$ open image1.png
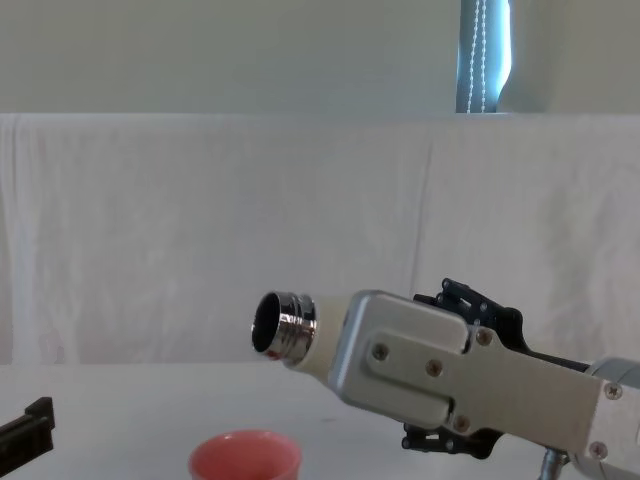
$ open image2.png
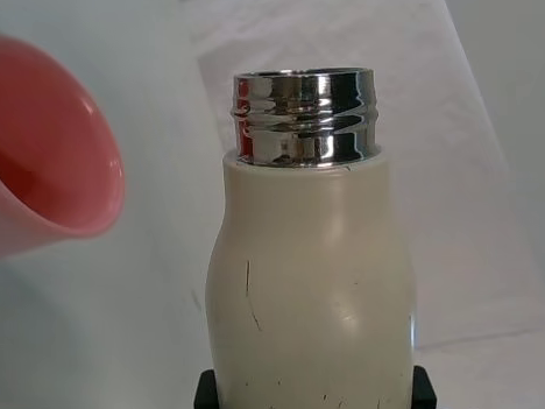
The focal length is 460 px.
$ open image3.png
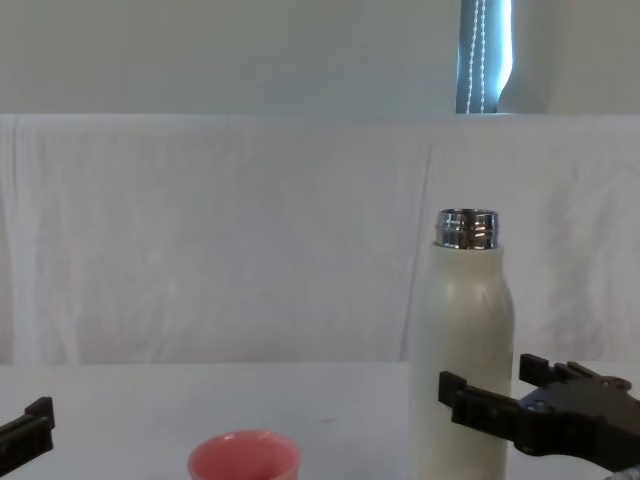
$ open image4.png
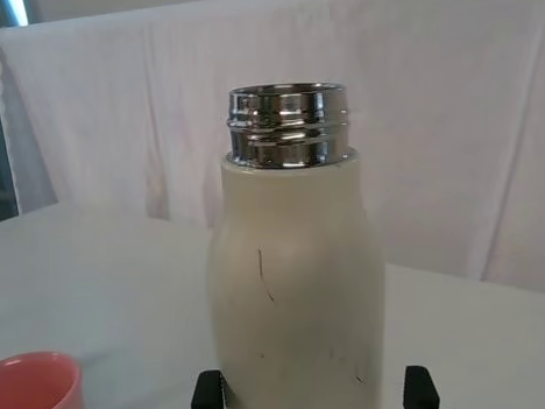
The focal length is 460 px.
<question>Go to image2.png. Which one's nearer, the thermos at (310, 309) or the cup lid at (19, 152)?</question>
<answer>thermos</answer>
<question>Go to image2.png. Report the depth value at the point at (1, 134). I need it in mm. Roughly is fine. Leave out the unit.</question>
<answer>179</answer>
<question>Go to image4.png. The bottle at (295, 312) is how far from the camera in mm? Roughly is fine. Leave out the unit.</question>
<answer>141</answer>
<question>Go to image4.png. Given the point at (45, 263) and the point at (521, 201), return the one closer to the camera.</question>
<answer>point at (521, 201)</answer>
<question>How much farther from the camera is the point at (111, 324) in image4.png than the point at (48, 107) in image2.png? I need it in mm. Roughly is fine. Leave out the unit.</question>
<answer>270</answer>
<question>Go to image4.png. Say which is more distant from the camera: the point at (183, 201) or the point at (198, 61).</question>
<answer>point at (183, 201)</answer>
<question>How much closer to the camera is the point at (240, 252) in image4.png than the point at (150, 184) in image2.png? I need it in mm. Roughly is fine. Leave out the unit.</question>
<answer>224</answer>
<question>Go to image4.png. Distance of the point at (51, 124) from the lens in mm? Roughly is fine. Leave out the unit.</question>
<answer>904</answer>
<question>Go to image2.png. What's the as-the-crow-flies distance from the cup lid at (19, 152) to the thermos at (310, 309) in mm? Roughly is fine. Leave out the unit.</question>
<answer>136</answer>
